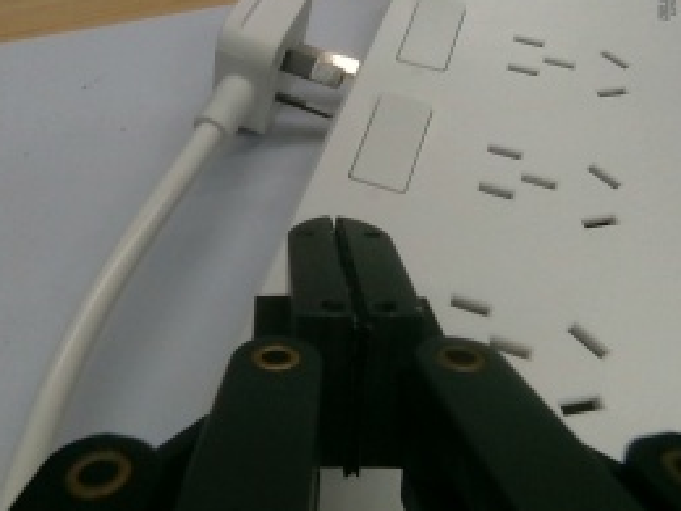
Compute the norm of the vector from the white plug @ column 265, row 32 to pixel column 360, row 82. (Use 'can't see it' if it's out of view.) Around 2.8cm
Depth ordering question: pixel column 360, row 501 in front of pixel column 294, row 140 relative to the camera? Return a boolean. True
